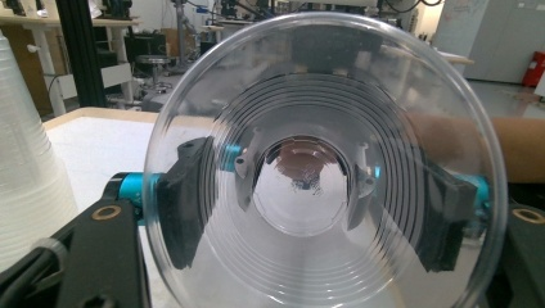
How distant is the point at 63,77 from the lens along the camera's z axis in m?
1.867

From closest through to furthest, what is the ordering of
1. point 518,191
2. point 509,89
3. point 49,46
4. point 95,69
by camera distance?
point 518,191, point 95,69, point 49,46, point 509,89

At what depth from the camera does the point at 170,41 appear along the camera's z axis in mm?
4025

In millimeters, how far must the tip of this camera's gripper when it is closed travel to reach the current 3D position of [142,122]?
516

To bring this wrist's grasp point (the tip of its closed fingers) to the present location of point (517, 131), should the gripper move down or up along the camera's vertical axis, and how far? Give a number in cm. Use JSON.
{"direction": "up", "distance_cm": 3.1}

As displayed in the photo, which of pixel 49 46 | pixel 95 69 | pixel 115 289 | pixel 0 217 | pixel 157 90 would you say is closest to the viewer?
pixel 115 289

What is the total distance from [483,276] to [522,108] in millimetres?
4645

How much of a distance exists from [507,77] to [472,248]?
5.996 metres

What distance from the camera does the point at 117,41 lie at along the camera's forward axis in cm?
265.4

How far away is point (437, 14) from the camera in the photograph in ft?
14.728

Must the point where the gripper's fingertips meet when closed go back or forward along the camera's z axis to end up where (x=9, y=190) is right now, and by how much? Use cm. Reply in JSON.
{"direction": "forward", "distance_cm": 5.3}

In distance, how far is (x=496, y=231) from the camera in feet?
0.214

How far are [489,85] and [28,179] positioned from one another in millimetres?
5884

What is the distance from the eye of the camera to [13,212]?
0.561ft

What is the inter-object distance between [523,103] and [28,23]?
17.196ft

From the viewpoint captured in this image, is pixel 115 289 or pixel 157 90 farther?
pixel 157 90

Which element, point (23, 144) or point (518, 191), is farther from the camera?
point (518, 191)

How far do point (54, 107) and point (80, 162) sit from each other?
6.499 ft

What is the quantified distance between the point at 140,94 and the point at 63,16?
2017 millimetres

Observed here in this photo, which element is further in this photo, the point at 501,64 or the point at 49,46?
the point at 501,64

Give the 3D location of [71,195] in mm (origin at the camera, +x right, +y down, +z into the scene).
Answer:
(-155, 32, 214)

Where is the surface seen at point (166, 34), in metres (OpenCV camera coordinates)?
(-1.513, -1.715, 3.954)

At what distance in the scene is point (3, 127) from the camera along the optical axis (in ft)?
0.532

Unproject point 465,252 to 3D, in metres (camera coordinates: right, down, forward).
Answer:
(0.049, 0.025, 0.071)

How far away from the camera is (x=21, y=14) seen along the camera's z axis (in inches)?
69.65

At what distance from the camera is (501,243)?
0.064 meters

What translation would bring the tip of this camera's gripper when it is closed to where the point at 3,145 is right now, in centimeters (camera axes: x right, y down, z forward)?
(-16.8, -1.2, 5.0)
